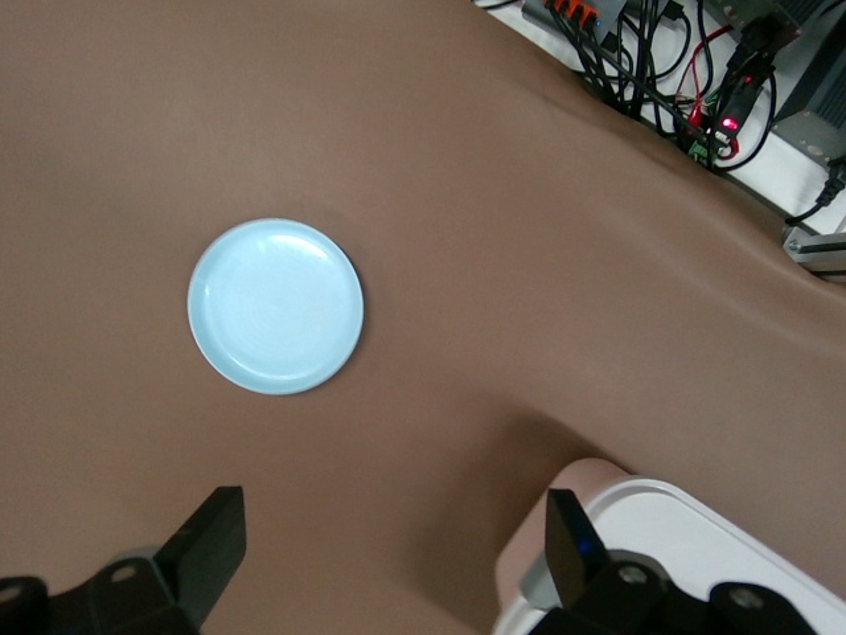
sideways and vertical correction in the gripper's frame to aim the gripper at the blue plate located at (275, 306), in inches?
left: 6.1 in, up: 1.8 in
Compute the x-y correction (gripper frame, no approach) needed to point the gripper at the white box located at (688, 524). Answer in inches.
right: 9.2 in, down: 5.2 in
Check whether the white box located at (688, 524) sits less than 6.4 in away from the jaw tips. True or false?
false
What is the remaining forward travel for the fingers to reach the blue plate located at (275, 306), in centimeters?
39.8 cm
